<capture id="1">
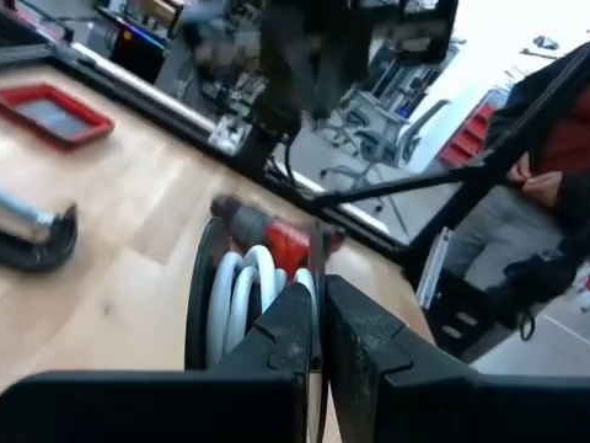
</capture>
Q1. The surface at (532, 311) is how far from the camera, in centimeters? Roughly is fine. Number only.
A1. 84

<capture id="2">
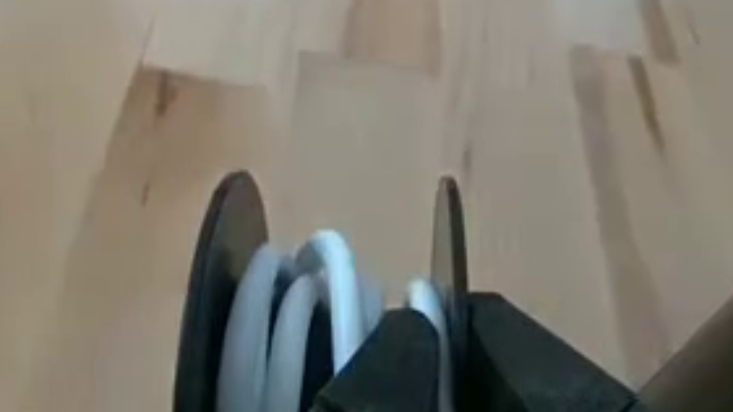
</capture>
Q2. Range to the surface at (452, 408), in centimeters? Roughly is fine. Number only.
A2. 9

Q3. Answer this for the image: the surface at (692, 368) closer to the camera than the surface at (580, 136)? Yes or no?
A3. yes

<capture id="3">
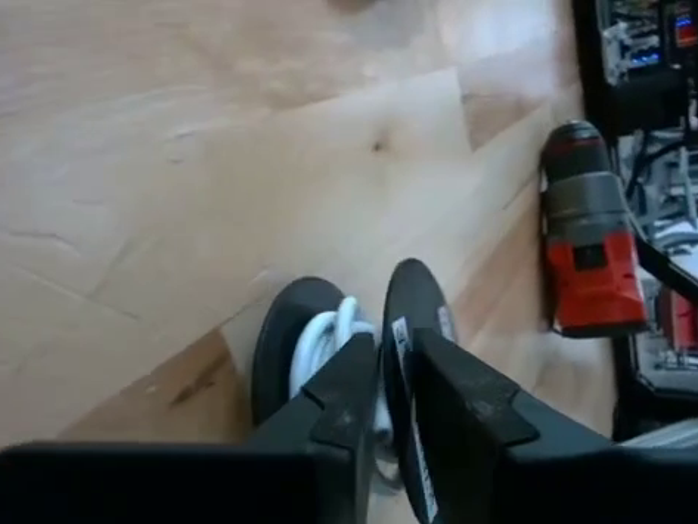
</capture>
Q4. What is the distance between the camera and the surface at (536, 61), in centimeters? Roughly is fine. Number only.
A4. 36

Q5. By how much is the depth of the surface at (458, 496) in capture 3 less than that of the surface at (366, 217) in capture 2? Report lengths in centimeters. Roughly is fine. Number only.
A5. 15

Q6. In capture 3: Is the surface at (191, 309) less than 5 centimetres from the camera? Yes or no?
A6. no

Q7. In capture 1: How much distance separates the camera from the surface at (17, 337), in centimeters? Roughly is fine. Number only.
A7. 26

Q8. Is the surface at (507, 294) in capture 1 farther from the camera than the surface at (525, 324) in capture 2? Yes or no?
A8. yes

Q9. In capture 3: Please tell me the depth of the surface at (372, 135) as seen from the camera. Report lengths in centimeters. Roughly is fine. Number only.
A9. 18

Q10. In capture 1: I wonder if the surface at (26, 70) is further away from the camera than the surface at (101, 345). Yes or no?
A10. yes

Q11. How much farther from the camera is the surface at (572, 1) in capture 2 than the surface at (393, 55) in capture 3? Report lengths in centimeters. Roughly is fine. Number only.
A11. 11

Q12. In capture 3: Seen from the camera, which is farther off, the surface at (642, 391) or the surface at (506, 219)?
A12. surface at (642, 391)

